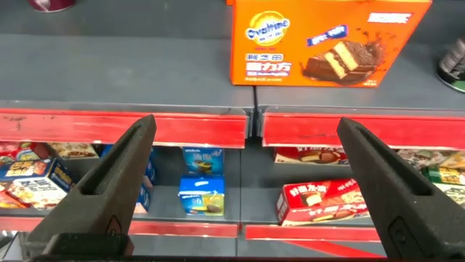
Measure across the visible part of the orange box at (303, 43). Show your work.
Actual size ~ 17.7 cm
Opposite edges: (232, 43), (404, 43)
Size in pixels = 404 - 232 = 172 px
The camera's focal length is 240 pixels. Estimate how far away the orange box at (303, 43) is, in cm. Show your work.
Depth = focal length * actual size / size in pixels = 240 * 17.7 / 172 = 24.7 cm
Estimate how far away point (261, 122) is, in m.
0.283
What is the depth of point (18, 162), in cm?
50.5
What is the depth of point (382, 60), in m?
0.257
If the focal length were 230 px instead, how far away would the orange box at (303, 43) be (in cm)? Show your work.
Depth = focal length * actual size / size in pixels = 230 * 17.7 / 172 = 23.7 cm
